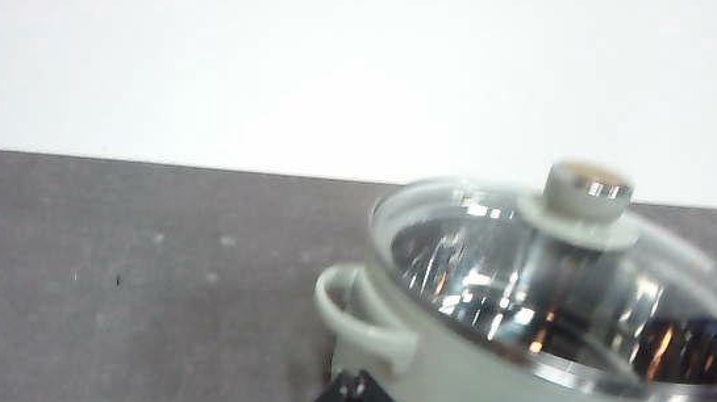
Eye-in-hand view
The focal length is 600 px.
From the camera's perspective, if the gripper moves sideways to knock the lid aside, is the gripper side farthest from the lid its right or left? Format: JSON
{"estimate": "left"}
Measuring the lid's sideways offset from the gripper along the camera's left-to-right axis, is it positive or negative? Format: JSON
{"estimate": "positive"}
